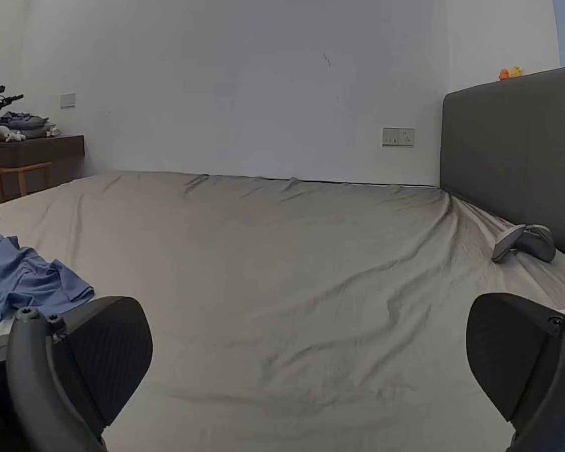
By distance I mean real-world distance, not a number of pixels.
The direct distance between the spot at pixel 280,286 and the spot at pixel 88,250 works out to 0.48 m.
From where the picture was taken, the spot at pixel 368,64 is about 1.21 m away.
The range from the camera to the spot at pixel 360,118 is 1.32 m.
distance from the spot at pixel 384,135 to the spot at pixel 259,389 is roughly 1.32 m
From the viewpoint of this photo, the spot at pixel 88,250 is 0.61 m away.
Depth comparison of the spot at pixel 259,389 and the spot at pixel 175,165: the farther is the spot at pixel 175,165.
As the crow flies, the spot at pixel 368,64 to the spot at pixel 360,118 is 0.29 m.
From the lens, the spot at pixel 384,135 is about 1.33 m away.
